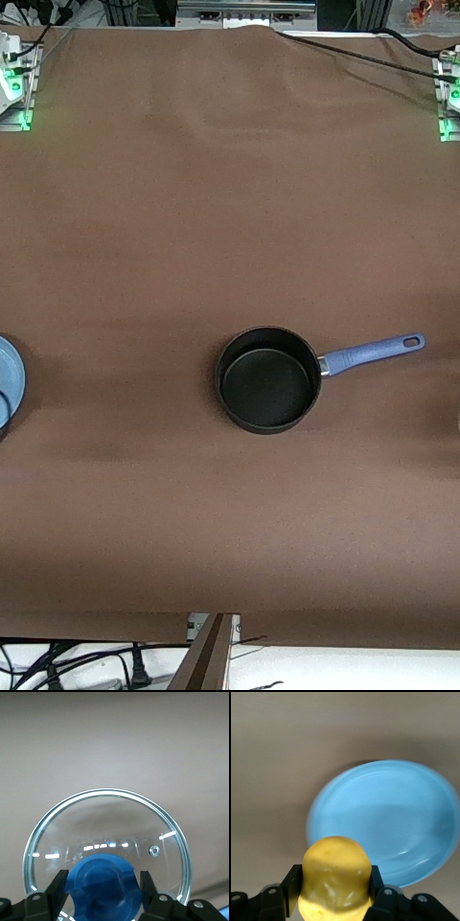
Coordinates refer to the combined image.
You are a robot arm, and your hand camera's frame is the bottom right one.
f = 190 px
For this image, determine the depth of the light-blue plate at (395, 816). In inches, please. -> approximately 10.1 in
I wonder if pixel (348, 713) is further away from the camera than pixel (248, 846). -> no
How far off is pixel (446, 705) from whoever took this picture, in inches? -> approximately 8.2 in
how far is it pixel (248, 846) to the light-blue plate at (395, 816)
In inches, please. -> approximately 9.1 in
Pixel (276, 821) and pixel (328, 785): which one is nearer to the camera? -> pixel (328, 785)
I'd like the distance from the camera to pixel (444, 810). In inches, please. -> approximately 9.7 in
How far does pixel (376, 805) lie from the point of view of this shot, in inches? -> approximately 9.9 in
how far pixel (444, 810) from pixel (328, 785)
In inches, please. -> approximately 6.3 in
